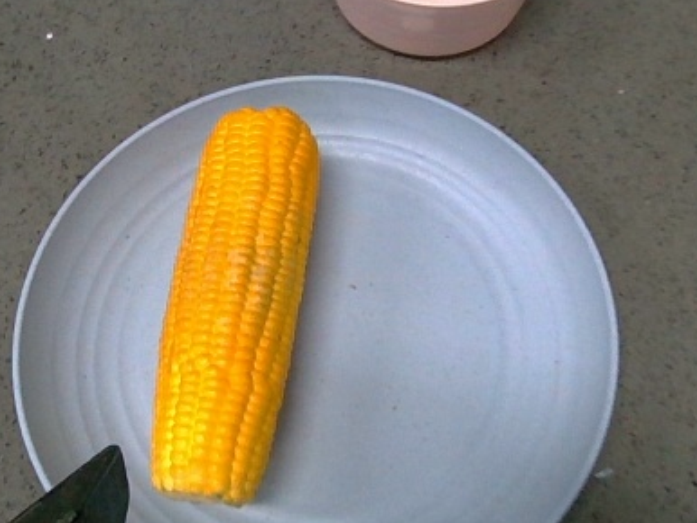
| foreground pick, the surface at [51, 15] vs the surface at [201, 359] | the surface at [201, 359] |
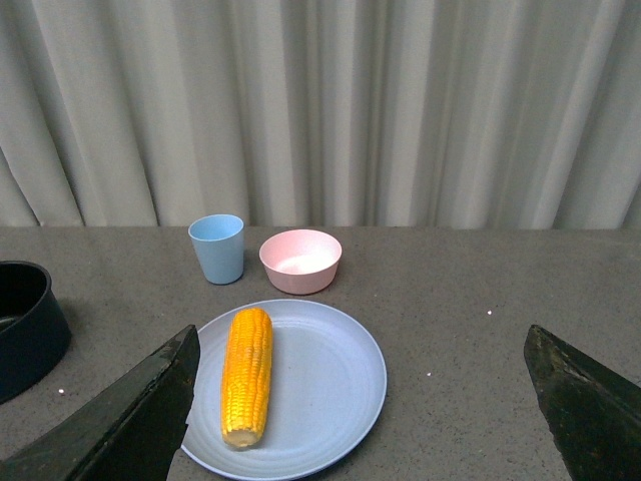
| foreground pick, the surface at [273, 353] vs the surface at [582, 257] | the surface at [273, 353] |
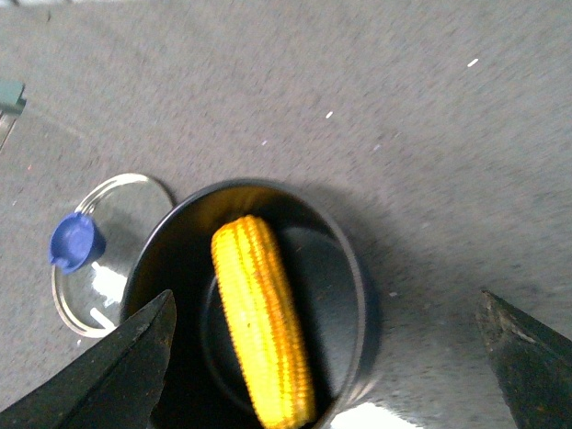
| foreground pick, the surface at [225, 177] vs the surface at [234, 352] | the surface at [234, 352] |
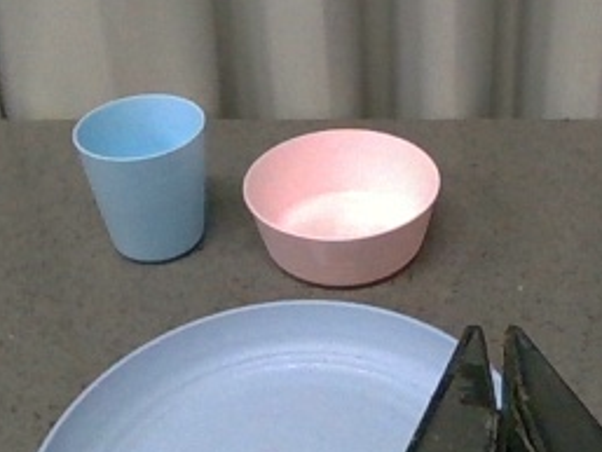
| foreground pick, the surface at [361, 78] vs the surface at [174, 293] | the surface at [174, 293] |
